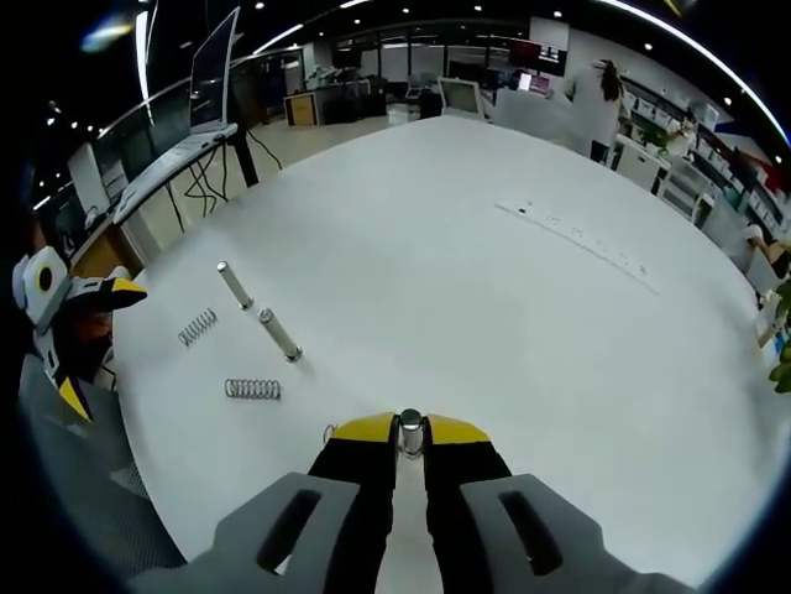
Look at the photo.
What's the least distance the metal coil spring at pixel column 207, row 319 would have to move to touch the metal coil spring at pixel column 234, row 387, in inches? 3
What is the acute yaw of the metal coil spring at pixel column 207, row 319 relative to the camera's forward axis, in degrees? 48
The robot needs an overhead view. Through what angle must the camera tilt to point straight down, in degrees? 40
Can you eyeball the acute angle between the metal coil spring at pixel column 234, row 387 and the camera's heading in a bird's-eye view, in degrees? 90
